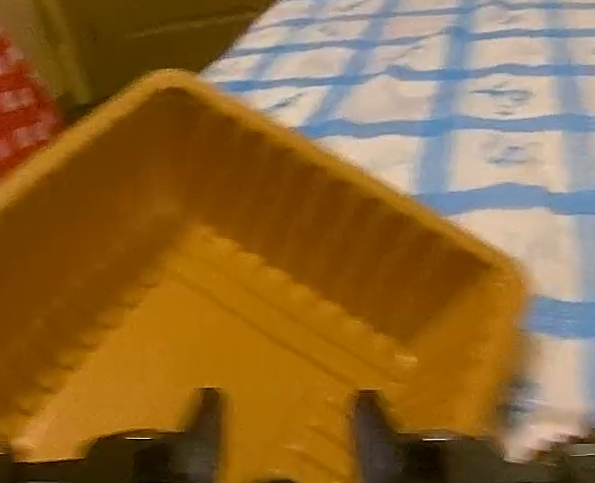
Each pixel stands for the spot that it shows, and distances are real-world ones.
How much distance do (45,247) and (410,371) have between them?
17.9cm

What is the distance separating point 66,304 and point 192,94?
0.381ft

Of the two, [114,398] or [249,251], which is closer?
[114,398]

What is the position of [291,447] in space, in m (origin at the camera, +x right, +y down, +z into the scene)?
(-0.002, 0.089, 0.282)

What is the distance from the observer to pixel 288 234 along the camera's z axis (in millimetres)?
336

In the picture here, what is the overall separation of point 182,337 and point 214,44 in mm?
1931

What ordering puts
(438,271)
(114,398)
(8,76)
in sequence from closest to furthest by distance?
(114,398)
(438,271)
(8,76)

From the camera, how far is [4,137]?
2.781 feet

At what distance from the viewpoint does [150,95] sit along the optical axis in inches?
12.03

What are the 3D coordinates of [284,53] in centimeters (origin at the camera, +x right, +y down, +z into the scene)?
(-1.5, -21.8, 76.1)

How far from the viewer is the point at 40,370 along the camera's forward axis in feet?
0.891

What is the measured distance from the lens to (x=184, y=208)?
1.115 feet

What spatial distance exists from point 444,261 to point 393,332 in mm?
47

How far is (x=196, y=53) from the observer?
213.0 centimetres

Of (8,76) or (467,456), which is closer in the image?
(467,456)

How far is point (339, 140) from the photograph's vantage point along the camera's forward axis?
0.547m

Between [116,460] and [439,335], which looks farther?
[439,335]

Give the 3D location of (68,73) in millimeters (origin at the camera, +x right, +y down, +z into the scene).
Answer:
(-822, -607, 2278)

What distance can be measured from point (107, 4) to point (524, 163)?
1.982 metres

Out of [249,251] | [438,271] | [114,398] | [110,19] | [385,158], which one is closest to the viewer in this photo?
[114,398]

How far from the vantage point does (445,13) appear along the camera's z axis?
2.598ft

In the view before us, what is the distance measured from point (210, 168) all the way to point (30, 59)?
6.712ft

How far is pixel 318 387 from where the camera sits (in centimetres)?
30.4
